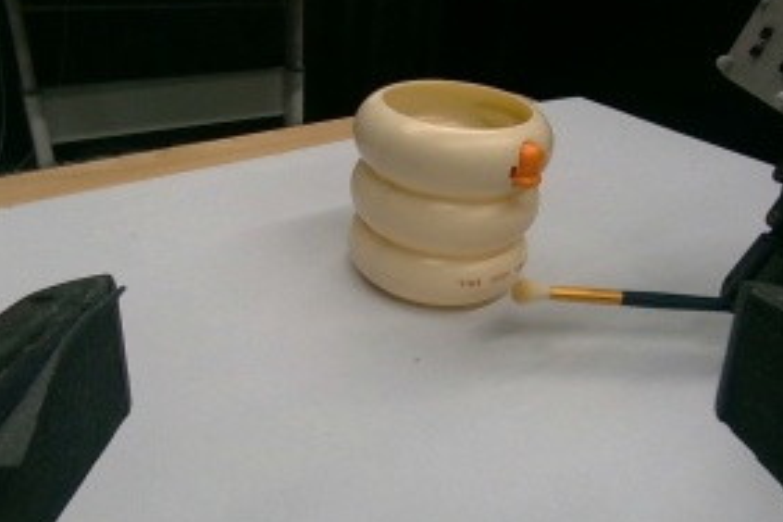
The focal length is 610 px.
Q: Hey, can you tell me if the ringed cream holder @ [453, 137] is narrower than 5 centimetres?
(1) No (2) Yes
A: (1) No
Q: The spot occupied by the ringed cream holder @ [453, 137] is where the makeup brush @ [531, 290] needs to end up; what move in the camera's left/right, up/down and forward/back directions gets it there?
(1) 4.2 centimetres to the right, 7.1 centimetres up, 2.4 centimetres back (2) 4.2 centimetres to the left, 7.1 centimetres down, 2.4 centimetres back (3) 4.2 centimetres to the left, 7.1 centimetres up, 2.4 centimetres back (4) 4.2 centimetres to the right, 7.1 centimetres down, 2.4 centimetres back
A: (3) 4.2 centimetres to the left, 7.1 centimetres up, 2.4 centimetres back
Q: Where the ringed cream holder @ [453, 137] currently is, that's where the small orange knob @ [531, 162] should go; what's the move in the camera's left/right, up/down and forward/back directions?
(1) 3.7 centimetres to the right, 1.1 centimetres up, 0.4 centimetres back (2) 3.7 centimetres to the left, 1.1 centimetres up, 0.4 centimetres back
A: (2) 3.7 centimetres to the left, 1.1 centimetres up, 0.4 centimetres back
